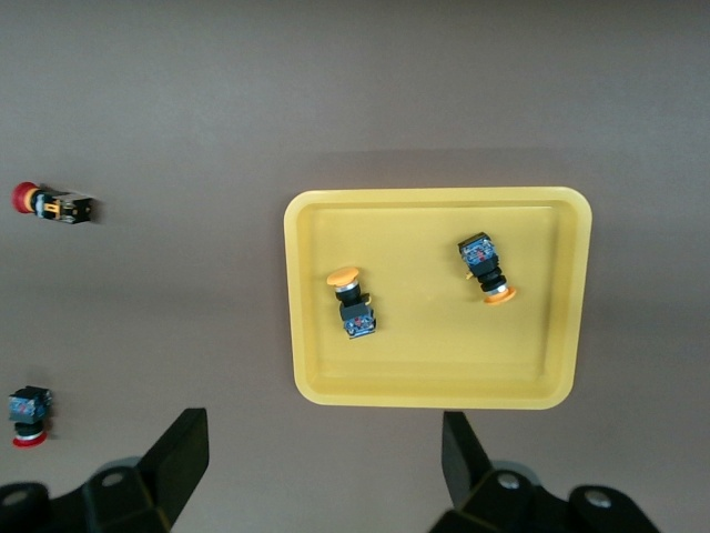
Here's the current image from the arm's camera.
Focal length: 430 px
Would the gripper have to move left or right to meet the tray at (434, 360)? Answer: For the tray, it's right.
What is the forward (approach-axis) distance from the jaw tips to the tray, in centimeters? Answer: 36.8 cm or so.
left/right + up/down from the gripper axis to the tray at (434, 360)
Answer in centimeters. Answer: Go 11.1 cm right and 10.0 cm down.
